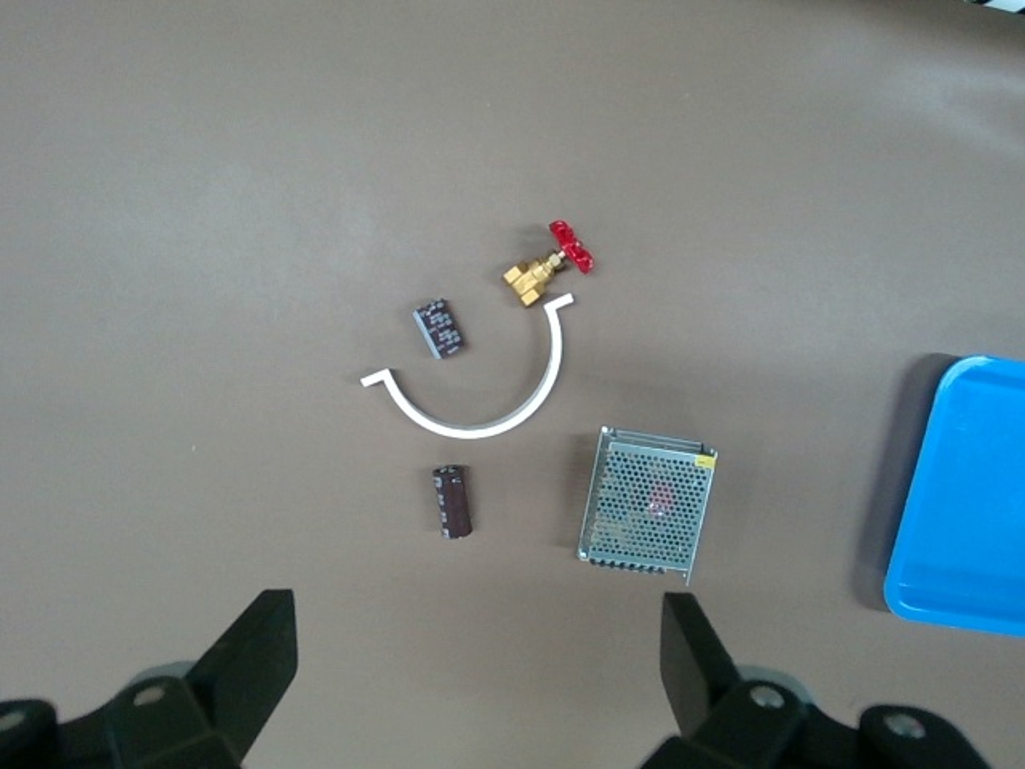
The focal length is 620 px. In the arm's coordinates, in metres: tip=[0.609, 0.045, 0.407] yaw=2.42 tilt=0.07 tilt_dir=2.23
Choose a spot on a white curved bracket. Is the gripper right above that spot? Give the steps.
White curved bracket: at (492, 428)
Spot straight below the gripper: (474, 414)
Gap right in the image ≈ 0.016 m
Gap up in the image ≈ -0.010 m
Image right, in the arm's axes = (cos(yaw), sin(yaw)) = (cos(2.42), sin(2.42)) = (-0.751, 0.661)
Image up, in the arm's axes = (-sin(yaw), cos(yaw)) = (-0.661, -0.751)
Move = gap right × image right + gap up × image up = 0.016 × (-0.751, 0.661) + (-0.010) × (-0.661, -0.751) = (-0.005, 0.018) m
Goal = tip + move = (0.609, 0.045) + (-0.005, 0.018) = (0.604, 0.063) m
Length of the move = √((-0.005)² + 0.018²) = 0.019 m
Lined up (within 0.02 m)? 0.019 < 0.02, so yes
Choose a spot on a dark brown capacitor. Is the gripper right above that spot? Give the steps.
Dark brown capacitor: at (450, 479)
Spot straight below the gripper: (474, 414)
Gap right in the image ≈ -0.023 m
Gap up in the image ≈ -0.057 m
Image right, in the arm's axes = (cos(yaw), sin(yaw)) = (cos(2.42), sin(2.42)) = (-0.751, 0.661)
Image up, in the arm's axes = (-sin(yaw), cos(yaw)) = (-0.661, -0.751)
Move = gap right × image right + gap up × image up = -0.023 × (-0.751, 0.661) + (-0.057) × (-0.661, -0.751) = (0.055, 0.028) m
Goal = tip + move = (0.609, 0.045) + (0.055, 0.028) = (0.664, 0.073) m
Length of the move = √(0.055² + 0.028²) = 0.062 m
Lined up (within 0.02 m)? 0.062 ≥ 0.02, so no
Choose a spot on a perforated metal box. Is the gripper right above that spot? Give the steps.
Perforated metal box: at (649, 479)
Spot straight below the gripper: (474, 414)
Gap right in the image ≈ 0.153 m
Gap up in the image ≈ -0.059 m
Image right, in the arm's axes = (cos(yaw), sin(yaw)) = (cos(2.42), sin(2.42)) = (-0.751, 0.661)
Image up, in the arm's axes = (-sin(yaw), cos(yaw)) = (-0.661, -0.751)
Move = gap right × image right + gap up × image up = 0.153 × (-0.751, 0.661) + (-0.059) × (-0.661, -0.751) = (-0.076, 0.145) m
Goal = tip + move = (0.609, 0.045) + (-0.076, 0.145) = (0.533, 0.190) m
Length of the move = √((-0.076)² + 0.145²) = 0.164 m
Lined up (within 0.02 m)? 0.164 ≥ 0.02, so no
